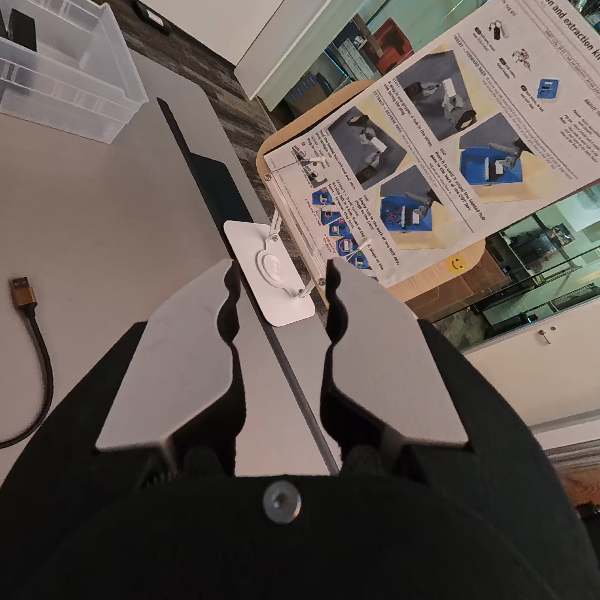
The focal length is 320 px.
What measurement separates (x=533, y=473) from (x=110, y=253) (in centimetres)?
44.2

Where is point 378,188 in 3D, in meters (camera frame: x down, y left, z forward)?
(-0.168, -0.114, 0.466)

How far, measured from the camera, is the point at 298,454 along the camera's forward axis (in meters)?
0.472

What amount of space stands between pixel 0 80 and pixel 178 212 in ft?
0.818

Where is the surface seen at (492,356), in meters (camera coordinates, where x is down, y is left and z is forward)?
(0.597, -2.116, 3.683)

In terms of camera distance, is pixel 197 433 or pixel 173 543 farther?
pixel 197 433

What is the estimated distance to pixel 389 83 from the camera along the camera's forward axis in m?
0.461

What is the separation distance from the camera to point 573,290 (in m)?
4.922

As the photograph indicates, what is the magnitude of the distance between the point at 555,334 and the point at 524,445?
416.3 centimetres

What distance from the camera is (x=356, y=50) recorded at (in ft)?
9.896

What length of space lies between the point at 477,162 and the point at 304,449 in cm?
46.8

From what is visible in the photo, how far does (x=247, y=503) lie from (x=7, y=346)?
1.105ft

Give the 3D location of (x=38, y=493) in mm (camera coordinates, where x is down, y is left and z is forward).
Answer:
(33, 45, 55)

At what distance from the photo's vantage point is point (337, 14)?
2.809 metres

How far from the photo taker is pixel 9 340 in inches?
10.91

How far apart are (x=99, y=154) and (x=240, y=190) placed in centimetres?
29.8

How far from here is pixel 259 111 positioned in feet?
10.424

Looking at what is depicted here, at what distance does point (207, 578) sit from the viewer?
0.146ft

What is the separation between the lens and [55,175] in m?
0.377
